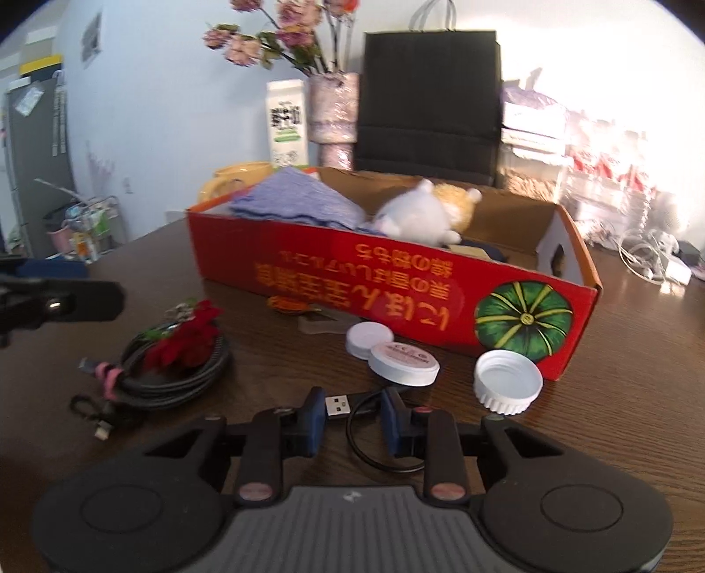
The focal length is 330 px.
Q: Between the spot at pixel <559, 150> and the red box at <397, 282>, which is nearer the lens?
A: red box at <397, 282>
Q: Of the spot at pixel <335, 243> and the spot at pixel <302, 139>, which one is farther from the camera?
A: spot at pixel <302, 139>
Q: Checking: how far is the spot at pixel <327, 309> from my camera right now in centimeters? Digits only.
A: 24.0
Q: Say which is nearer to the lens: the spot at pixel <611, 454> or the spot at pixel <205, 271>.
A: spot at pixel <611, 454>
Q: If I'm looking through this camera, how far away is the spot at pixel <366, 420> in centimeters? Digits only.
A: 16.6
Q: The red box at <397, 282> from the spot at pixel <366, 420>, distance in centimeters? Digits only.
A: 8.5
